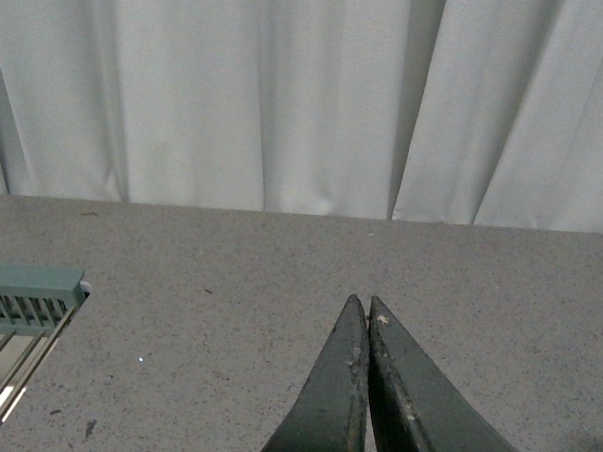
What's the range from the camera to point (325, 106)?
The camera is 0.580 m from point (325, 106).
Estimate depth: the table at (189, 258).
Close to 0.555 m.
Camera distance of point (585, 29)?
It's 0.491 m away.
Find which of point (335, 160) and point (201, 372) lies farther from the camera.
The farther one is point (335, 160).
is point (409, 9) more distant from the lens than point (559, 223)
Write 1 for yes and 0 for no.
0
